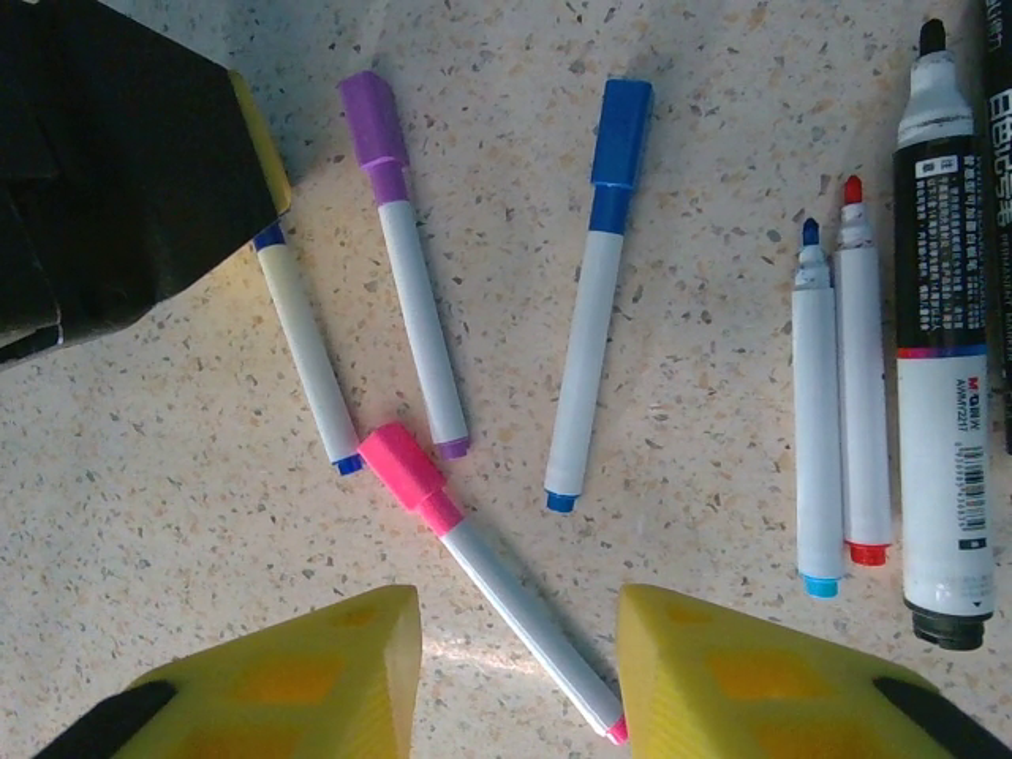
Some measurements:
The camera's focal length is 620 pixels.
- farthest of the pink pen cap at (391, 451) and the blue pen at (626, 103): the pink pen cap
